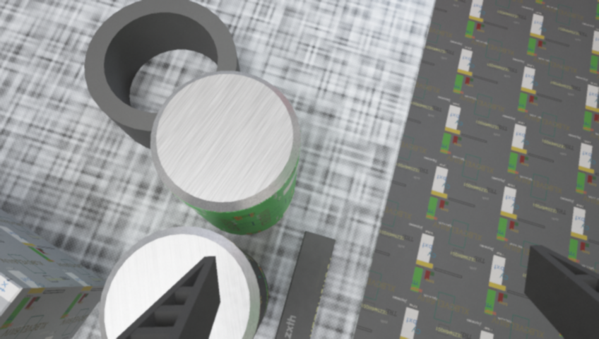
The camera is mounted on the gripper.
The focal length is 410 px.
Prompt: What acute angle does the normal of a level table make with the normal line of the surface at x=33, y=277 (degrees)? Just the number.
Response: 90

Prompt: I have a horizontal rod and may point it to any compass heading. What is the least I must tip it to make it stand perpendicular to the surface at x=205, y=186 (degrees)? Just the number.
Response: 90

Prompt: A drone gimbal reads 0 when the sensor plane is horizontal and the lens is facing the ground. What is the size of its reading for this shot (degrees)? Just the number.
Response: 15

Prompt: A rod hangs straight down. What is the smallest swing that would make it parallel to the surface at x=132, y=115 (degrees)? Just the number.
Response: 90

